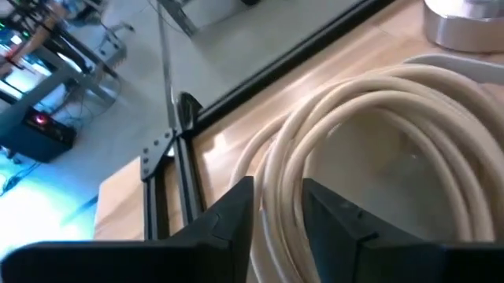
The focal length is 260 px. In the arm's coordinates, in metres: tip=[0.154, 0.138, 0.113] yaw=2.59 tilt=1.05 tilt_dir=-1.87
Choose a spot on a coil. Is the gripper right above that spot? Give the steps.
Coil: pixel (276, 181)
Where the gripper would land: (280, 192)
Gap right in the picture ≈ -0.001 m
Gap up in the picture ≈ 0.006 m
Picture right, in the arm's axes = (cos(yaw), sin(yaw)) = (cos(2.59), sin(2.59)) = (-0.852, 0.524)
Picture up, in the arm's axes = (-sin(yaw), cos(yaw)) = (-0.524, -0.852)
Move = gap right * picture right + gap up * picture up = -0.001 * (-0.852, 0.524) + 0.006 * (-0.524, -0.852) = (-0.002, -0.006) m
Goal = tip + move = (0.154, 0.138) + (-0.002, -0.006) = (0.152, 0.132) m
Length of the move = sqrt((-0.002)^2 + (-0.006)^2) = 0.006 m
Lined up (within 0.02 m)? 0.006 < 0.02, so yes
